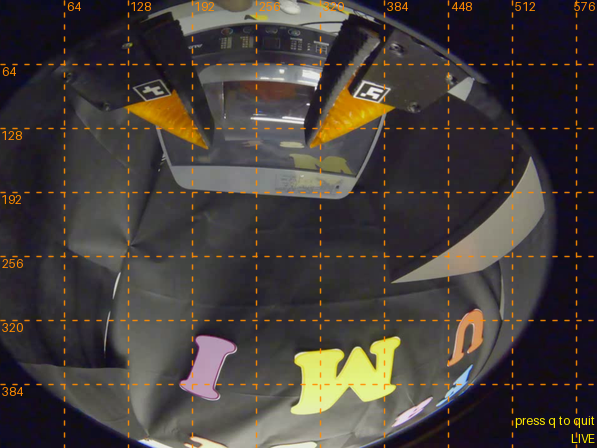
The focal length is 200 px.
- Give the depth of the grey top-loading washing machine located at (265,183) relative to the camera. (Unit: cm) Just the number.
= 35.7
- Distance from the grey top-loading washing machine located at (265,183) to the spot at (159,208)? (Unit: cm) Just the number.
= 49.5
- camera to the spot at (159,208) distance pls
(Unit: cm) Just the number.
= 59.3
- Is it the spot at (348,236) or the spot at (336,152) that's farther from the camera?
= spot at (348,236)
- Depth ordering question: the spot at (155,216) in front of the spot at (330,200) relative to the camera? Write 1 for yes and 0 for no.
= 1
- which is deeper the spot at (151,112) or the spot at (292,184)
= spot at (292,184)
